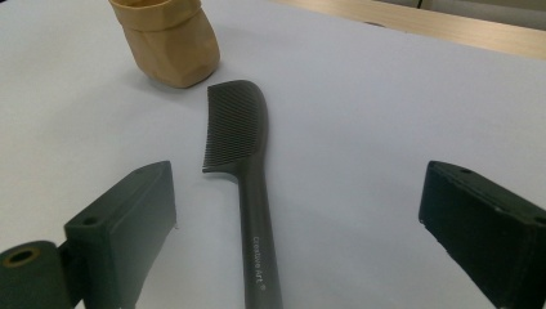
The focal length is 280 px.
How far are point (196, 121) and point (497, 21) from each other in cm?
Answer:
148.8 cm
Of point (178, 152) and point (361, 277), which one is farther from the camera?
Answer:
point (178, 152)
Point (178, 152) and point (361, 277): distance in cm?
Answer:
16.0 cm
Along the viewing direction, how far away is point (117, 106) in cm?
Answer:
26.7 cm
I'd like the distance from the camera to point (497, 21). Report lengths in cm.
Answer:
117.8 cm
